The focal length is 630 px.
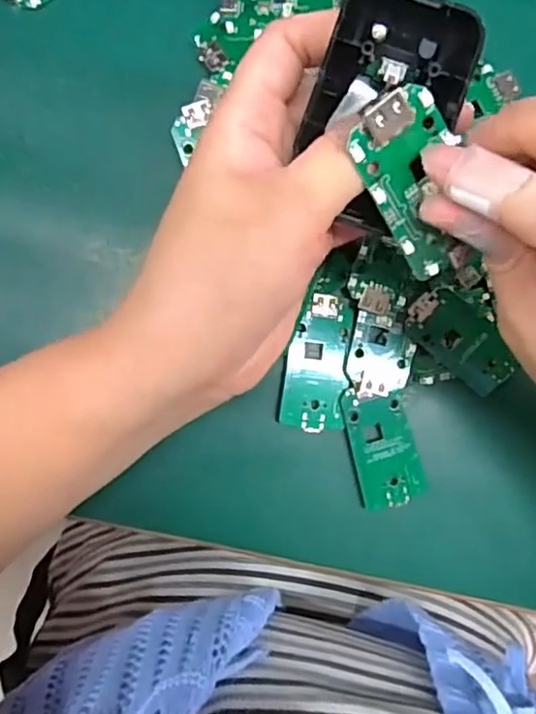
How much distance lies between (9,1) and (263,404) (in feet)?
0.711

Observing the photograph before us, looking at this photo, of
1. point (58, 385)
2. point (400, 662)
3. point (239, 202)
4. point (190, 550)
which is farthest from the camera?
point (190, 550)

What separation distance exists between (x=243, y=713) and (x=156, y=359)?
0.138 m

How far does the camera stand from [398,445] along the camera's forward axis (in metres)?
0.304

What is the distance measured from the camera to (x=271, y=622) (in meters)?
0.276

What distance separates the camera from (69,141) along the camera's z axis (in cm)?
28.9

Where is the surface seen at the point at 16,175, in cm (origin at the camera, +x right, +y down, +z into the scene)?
(-11.4, -8.3, 28.8)

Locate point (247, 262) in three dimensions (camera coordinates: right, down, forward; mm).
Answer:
(-5, -25, 166)

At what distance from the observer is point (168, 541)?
39.8 centimetres

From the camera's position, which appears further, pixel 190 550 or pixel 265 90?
pixel 190 550

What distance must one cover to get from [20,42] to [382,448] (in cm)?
25.2

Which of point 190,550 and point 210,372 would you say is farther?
point 190,550

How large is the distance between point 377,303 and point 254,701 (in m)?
0.169

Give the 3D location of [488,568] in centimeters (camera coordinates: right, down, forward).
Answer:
(11.3, 10.7, 32.5)

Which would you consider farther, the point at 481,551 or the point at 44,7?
the point at 481,551

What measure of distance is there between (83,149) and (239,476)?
17.2cm

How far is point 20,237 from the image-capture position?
0.293 meters

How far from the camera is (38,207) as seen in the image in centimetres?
29.1

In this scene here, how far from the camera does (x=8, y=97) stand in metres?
0.285

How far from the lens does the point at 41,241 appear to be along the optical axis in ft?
0.970

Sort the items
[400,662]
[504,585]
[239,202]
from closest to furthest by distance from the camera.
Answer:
[239,202] → [400,662] → [504,585]

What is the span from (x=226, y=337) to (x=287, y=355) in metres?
0.124

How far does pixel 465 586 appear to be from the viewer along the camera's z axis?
1.078ft
